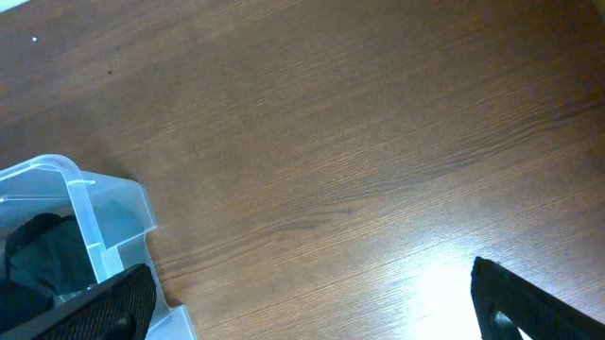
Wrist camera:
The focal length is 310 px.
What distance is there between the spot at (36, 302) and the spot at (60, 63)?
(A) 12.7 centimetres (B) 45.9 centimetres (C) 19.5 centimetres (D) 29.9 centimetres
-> (D) 29.9 centimetres
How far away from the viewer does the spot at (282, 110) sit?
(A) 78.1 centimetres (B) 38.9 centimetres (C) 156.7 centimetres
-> (B) 38.9 centimetres
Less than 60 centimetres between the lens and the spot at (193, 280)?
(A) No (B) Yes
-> (B) Yes
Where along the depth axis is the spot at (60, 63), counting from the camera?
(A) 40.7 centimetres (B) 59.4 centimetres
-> (A) 40.7 centimetres
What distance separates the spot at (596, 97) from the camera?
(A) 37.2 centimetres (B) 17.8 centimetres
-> (A) 37.2 centimetres
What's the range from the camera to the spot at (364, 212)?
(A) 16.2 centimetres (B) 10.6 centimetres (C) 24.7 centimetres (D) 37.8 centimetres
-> (D) 37.8 centimetres
